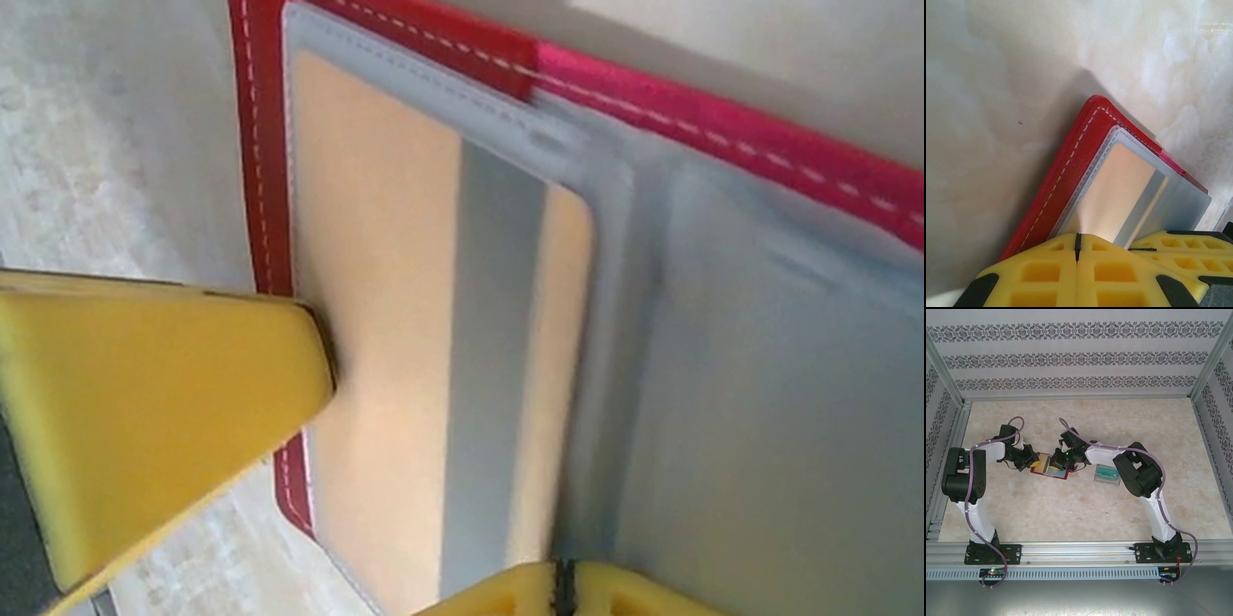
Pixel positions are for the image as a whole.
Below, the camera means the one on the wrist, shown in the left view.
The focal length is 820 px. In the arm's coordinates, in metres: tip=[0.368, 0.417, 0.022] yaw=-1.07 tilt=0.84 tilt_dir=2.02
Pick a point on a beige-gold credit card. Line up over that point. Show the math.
Beige-gold credit card: at (366, 272)
Where the gripper would land: (615, 575)
Gap right in the picture ≈ -0.044 m
Gap up in the picture ≈ 0.028 m
Picture right, in the arm's axes = (cos(yaw), sin(yaw)) = (cos(-1.07), sin(-1.07)) = (0.480, -0.877)
Picture up, in the arm's axes = (-sin(yaw), cos(yaw)) = (0.877, 0.480)
Move = gap right · picture right + gap up · picture up = -0.044 · (0.480, -0.877) + 0.028 · (0.877, 0.480) = (0.003, 0.052) m
New position = tip + move = (0.368, 0.417) + (0.003, 0.052) = (0.371, 0.469) m
Distance to move = √(0.003² + 0.052²) = 0.052 m
Lined up to begin with (within 0.02 m)? 0.052 ≥ 0.02, so no
